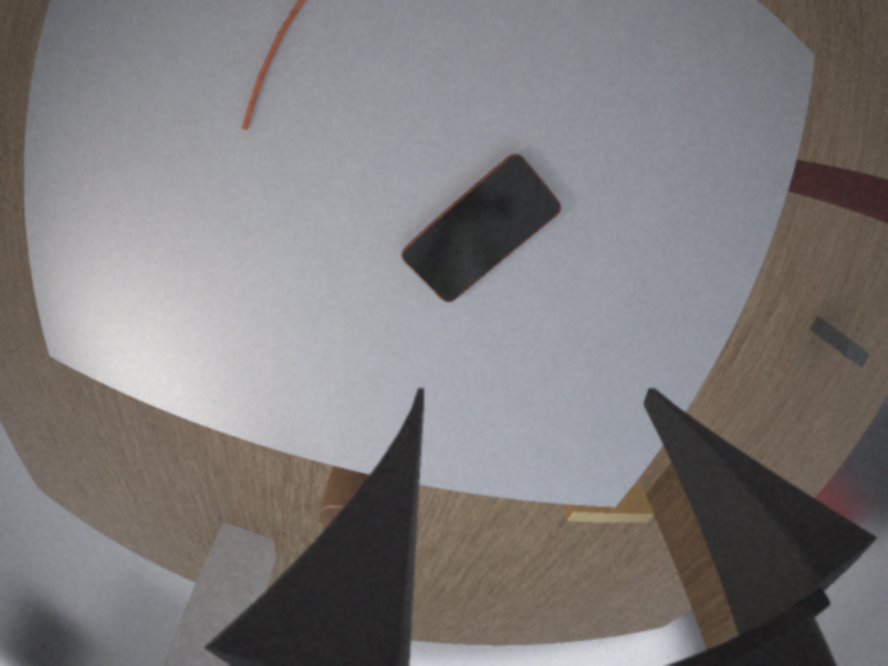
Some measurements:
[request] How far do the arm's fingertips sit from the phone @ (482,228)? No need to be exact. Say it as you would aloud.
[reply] two hundred eighteen millimetres
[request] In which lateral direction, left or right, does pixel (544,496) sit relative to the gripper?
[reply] right
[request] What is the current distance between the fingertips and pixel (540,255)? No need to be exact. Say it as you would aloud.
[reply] two hundred thirty-two millimetres
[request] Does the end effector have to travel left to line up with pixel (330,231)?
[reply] yes
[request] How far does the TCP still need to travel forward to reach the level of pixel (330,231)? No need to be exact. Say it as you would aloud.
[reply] two hundred twenty-seven millimetres
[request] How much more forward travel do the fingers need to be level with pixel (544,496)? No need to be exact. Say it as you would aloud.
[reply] two hundred twenty-nine millimetres
